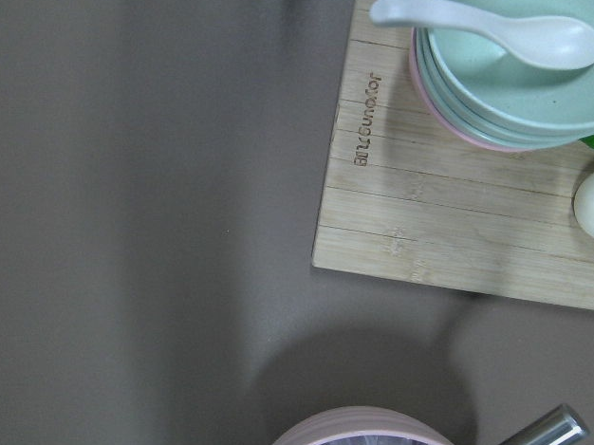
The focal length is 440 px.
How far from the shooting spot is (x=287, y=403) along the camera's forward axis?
370 mm

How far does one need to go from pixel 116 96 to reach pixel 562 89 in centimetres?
31.7

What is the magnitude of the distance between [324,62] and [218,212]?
0.15m

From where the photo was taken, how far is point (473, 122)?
0.824 feet

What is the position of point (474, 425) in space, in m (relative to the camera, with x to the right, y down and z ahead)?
(0.151, 0.173, 0.373)

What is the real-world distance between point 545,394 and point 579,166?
192mm

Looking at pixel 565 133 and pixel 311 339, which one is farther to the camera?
pixel 311 339

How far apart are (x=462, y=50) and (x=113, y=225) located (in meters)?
0.29

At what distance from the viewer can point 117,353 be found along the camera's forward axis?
0.36m

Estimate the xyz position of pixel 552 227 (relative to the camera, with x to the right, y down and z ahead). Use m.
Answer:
(0.202, 0.004, 0.345)

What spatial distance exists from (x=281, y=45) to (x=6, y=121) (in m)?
0.23

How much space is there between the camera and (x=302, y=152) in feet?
1.15

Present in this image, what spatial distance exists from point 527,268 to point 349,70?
210 millimetres

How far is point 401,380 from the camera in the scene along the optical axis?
14.51 inches

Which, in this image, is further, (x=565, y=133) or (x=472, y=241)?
(x=472, y=241)

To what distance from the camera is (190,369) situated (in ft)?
1.20

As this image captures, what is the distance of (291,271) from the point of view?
1.181 feet

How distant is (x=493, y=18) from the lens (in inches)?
9.70

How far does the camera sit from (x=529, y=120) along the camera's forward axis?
22.1cm

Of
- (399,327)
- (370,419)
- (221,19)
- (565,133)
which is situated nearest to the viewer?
(565,133)

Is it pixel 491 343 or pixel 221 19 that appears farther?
pixel 491 343

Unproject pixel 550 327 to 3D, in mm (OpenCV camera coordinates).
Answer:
(212, 88, 366)

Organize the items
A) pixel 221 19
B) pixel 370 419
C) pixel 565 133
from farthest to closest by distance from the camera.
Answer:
pixel 221 19, pixel 370 419, pixel 565 133
